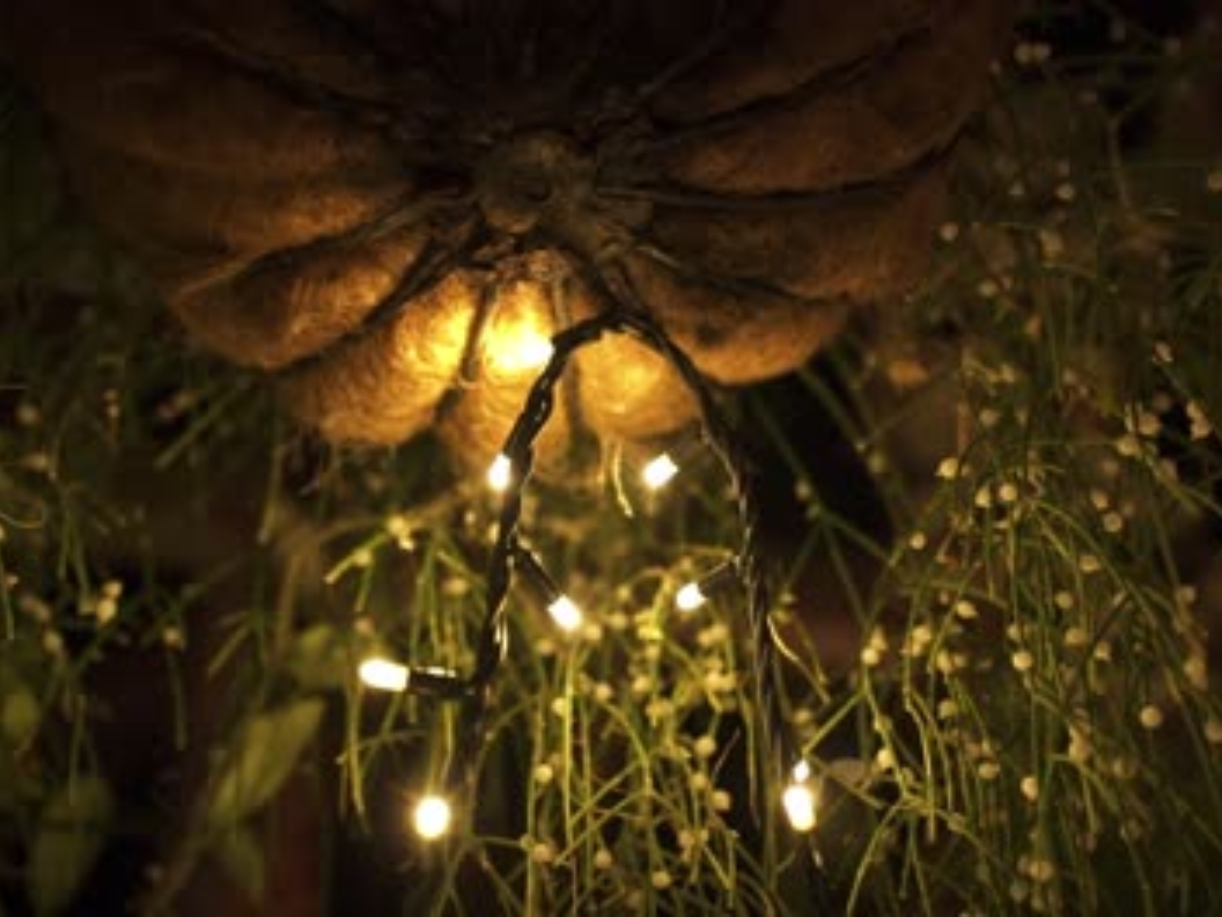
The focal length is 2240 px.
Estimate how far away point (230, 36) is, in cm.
90.2
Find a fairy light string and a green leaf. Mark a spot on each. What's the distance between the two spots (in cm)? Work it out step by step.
Fairy light string: at (564, 613), depth ≈ 86.9 cm
Green leaf: at (262, 762), depth ≈ 107.2 cm
Difference across the image ≈ 17.3 cm
Depth difference = 107.2 − 86.9 = 20.3 cm
Straight-line distance = √(difference across the image² + depth difference²) = √(17.3² + 20.3²) = 26.7 cm
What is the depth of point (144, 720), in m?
1.131
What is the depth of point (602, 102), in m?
0.899
